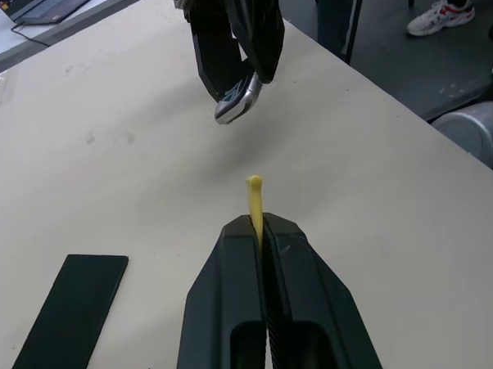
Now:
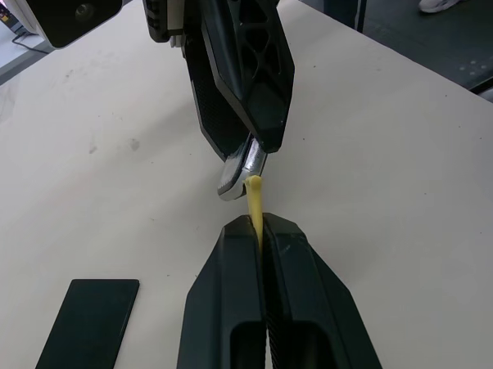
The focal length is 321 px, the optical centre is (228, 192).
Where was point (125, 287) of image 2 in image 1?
[115, 262]
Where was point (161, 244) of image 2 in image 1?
[150, 227]
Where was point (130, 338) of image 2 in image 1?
[118, 304]
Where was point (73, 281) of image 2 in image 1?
[68, 255]
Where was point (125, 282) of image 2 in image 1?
[116, 258]
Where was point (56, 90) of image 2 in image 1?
[56, 82]
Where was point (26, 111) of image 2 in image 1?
[25, 100]
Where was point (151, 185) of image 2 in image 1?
[144, 176]
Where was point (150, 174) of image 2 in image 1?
[143, 166]
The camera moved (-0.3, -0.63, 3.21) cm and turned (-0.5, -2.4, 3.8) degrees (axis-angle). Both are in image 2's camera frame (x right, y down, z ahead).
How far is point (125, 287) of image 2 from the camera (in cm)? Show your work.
Match in image 1: (115, 262)
Lens distortion: small
Without the rotation = (115, 262) rotated by (0.5, 2.4, -3.8) degrees = (135, 265)
Disparity in y = 265 − 287 = -22 px
Pixels from centre = 265 − 192 = 73 px
Depth = (focal length × move down − pixels from centre × move ahead) / disparity = (321 × (-0.63) − 73 × 3.21) / (-22) = (-202.23 − 234.33) / (-22) = -436.56 / (-22) = 19.8 cm
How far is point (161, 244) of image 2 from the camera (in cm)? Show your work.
Match in image 1: (150, 227)
Lens distortion: small
Without the rotation = (150, 227) rotated by (0.5, 2.4, -3.8) degrees = (167, 228)
Disparity in y = 228 − 244 = -16 px
Pixels from centre = 228 − 192 = 36 px
Depth = (focal length × move down − pixels from centre × move ahead) / disparity = (321 × (-0.63) − 36 × 3.21) / (-16) = (-202.23 − 115.56) / (-16) = -317.79 / (-16) = 19.9 cm
